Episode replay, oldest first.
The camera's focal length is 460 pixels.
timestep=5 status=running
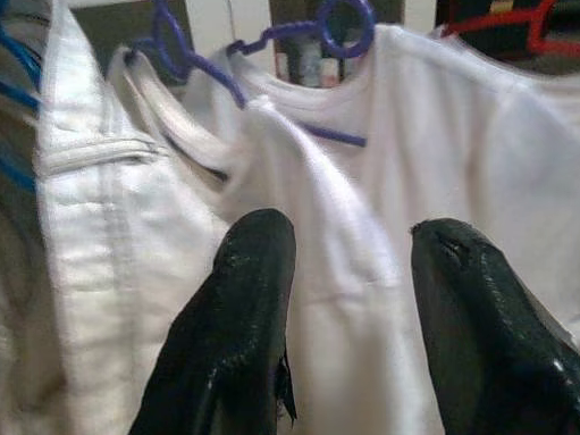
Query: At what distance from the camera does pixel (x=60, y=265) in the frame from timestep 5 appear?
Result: 0.199 metres.
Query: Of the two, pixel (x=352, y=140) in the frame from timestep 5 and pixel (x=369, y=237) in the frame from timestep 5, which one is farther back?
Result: Pixel (x=352, y=140) in the frame from timestep 5.
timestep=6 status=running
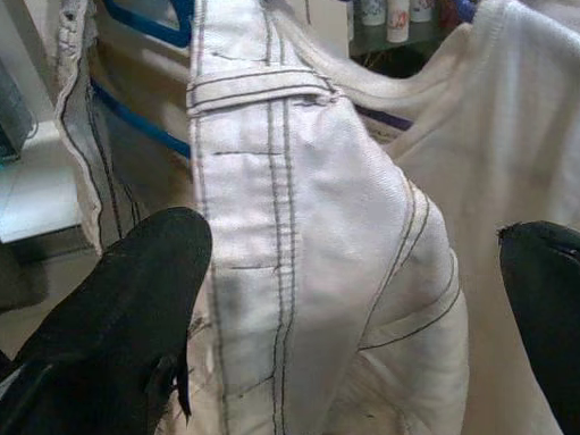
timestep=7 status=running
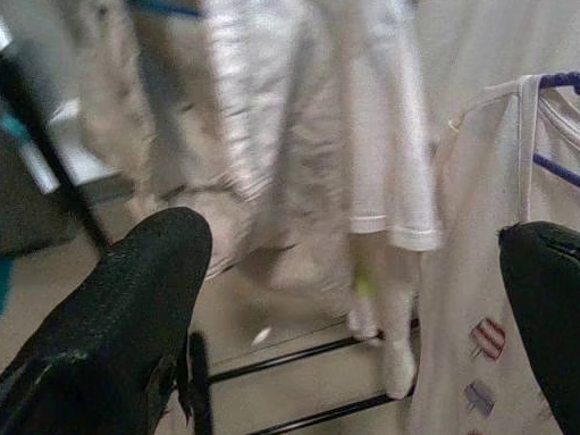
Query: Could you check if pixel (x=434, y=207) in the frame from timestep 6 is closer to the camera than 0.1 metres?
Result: No.
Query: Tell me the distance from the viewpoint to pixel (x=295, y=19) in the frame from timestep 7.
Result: 0.367 metres.
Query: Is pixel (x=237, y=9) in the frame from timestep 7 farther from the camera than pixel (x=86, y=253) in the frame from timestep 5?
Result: Yes.
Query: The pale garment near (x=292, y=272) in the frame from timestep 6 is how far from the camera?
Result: 0.169 metres.
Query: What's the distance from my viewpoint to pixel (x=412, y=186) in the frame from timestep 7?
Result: 0.385 metres.
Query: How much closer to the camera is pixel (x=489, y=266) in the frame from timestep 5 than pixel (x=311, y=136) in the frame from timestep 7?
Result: 0.367 metres.
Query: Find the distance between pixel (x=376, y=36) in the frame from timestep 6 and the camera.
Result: 0.814 metres.
